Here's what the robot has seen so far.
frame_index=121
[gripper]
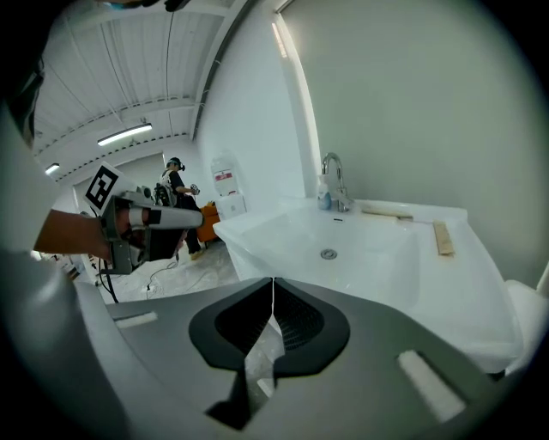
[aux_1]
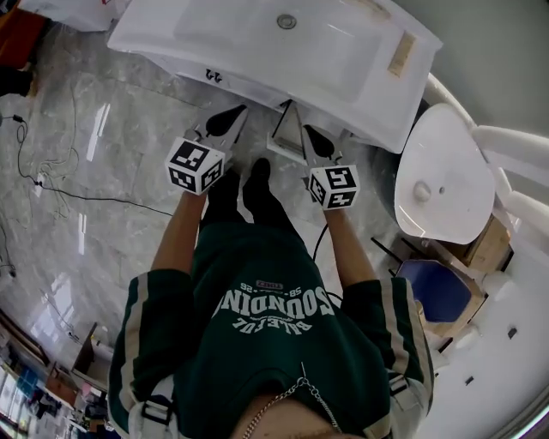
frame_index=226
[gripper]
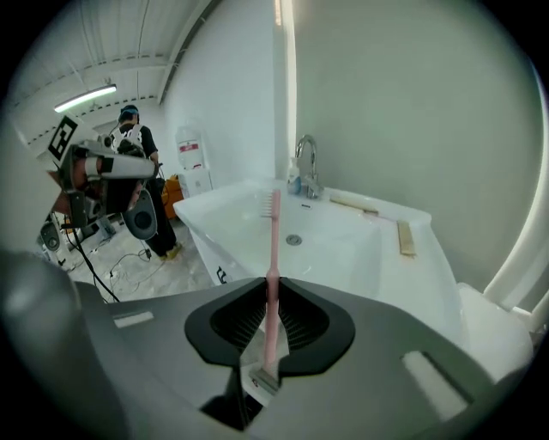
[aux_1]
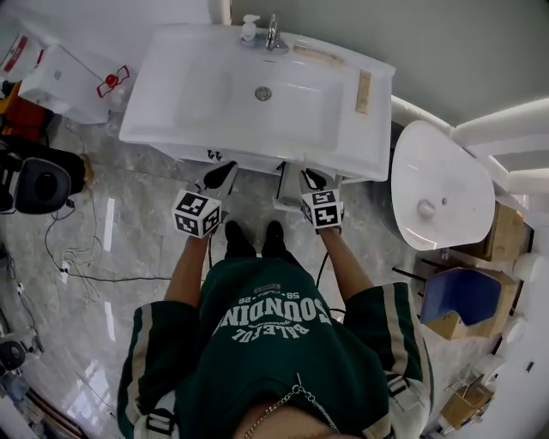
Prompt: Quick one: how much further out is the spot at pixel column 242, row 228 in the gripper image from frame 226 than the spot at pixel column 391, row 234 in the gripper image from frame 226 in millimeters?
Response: about 254 mm

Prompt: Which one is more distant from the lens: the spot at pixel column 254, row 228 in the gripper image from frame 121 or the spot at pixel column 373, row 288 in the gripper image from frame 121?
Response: the spot at pixel column 254, row 228 in the gripper image from frame 121

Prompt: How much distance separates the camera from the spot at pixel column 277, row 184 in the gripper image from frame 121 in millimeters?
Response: about 939 mm

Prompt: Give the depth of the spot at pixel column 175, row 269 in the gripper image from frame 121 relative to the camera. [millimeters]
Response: about 1504 mm

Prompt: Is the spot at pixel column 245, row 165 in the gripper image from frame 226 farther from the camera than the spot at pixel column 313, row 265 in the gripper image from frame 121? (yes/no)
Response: yes

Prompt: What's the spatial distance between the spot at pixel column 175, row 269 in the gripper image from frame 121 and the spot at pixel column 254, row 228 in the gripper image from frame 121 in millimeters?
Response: about 1748 mm

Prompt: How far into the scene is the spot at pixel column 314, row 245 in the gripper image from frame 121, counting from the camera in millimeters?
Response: about 585 mm

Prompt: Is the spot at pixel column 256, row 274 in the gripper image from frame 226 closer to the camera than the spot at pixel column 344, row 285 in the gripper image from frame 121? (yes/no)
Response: yes

